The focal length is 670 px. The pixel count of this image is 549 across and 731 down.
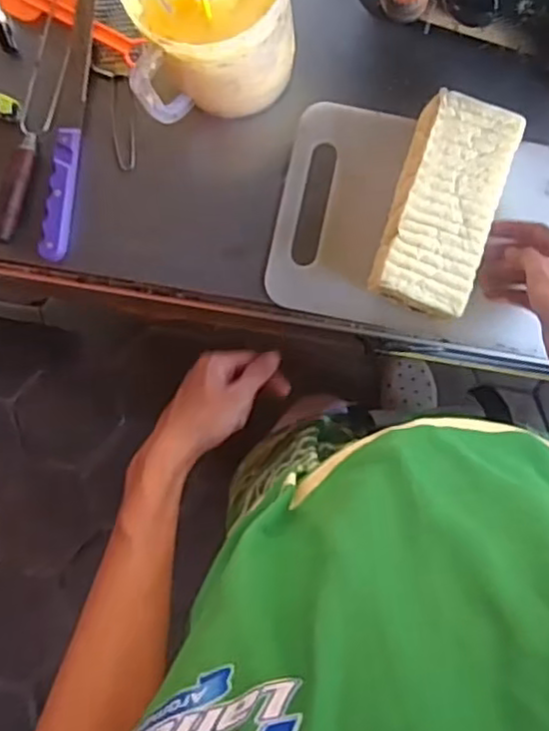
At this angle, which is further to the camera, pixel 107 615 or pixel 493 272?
pixel 493 272

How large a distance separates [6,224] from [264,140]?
0.784 feet

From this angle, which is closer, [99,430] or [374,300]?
[374,300]

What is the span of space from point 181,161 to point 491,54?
0.309 meters

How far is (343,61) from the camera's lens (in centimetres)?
60.8

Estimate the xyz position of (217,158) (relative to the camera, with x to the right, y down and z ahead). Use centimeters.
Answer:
(-5.3, -19.7, 62.5)

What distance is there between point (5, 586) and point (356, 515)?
1.228 m

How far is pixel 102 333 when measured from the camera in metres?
1.519

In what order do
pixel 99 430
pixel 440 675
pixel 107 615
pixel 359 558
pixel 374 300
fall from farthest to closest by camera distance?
pixel 99 430 > pixel 374 300 > pixel 107 615 > pixel 359 558 > pixel 440 675

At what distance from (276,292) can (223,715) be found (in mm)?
393

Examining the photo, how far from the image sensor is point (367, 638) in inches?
10.51

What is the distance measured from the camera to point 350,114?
595 millimetres

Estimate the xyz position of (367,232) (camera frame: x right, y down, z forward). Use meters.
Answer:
(0.087, -0.123, 0.602)

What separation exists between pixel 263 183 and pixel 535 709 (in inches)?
19.32

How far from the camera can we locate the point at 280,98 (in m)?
0.616

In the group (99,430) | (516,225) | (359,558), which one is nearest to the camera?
(359,558)

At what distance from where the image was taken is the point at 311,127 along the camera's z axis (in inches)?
23.70

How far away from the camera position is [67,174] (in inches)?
24.33

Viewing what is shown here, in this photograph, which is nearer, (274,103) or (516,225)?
(516,225)

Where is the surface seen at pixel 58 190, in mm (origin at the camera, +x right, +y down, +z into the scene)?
(-189, -159, 617)

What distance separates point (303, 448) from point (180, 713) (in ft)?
1.072

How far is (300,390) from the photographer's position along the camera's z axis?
138.5 centimetres

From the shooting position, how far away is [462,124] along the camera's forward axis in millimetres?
516
